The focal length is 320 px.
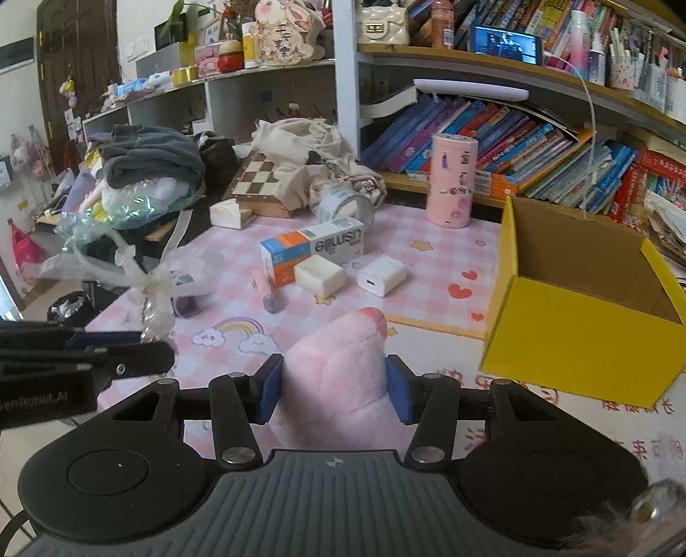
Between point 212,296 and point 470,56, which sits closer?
point 212,296

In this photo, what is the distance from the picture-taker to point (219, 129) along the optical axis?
81.2 centimetres

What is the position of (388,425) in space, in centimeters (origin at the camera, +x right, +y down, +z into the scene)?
(1.9, 6.0, 12.2)

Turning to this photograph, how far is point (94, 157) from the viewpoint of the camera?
660 mm

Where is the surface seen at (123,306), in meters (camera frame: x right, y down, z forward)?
(-0.327, 0.041, 0.400)

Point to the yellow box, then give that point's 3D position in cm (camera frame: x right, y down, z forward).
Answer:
(572, 339), at (20.3, 5.2, 22.8)

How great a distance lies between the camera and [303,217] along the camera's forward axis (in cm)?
61.7

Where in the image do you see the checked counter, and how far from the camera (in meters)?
[430, 265], 0.474 meters

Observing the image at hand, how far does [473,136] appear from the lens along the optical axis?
61.2 cm

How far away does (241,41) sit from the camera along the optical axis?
0.638 metres

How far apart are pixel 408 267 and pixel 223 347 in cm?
28.3

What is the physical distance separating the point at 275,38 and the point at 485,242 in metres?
0.606

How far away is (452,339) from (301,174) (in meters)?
0.399

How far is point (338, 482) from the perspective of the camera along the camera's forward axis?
0.048 meters

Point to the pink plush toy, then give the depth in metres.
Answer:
(339, 369), 0.126 metres

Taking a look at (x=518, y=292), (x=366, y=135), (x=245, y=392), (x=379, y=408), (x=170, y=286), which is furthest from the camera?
(x=366, y=135)

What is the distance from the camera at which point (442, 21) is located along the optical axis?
1.489ft

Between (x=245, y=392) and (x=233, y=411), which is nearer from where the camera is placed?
(x=233, y=411)

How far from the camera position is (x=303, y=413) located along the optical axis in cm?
12.0

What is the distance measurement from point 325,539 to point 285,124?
0.700 m
